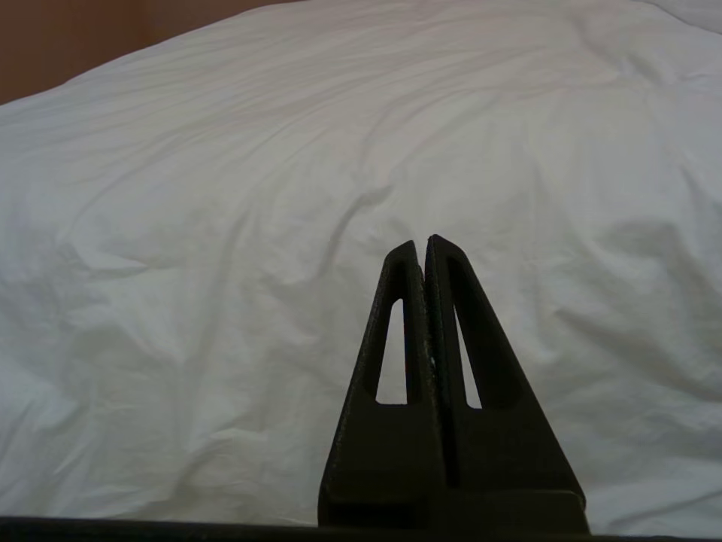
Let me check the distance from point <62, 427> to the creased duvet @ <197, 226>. 25.0 cm
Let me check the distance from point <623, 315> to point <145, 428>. 45.7 cm
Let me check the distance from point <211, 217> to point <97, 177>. 16.4 cm
